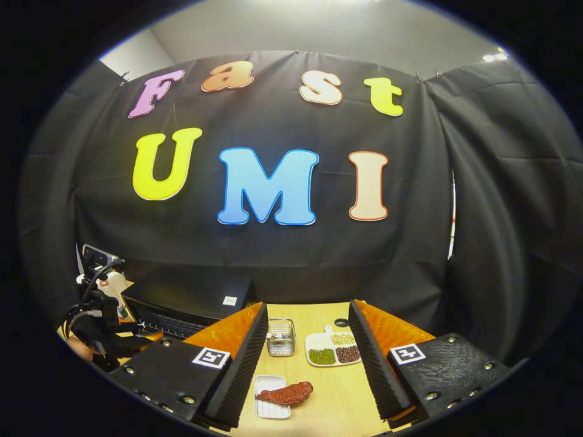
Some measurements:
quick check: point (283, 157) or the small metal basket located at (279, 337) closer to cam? the small metal basket located at (279, 337)
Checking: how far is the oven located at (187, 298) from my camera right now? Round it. 15 inches
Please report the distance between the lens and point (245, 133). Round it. 24 inches
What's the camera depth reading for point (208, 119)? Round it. 23 inches
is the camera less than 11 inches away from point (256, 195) no
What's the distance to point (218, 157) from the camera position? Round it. 24 inches
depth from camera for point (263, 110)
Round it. 24 inches
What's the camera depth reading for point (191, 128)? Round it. 23 inches
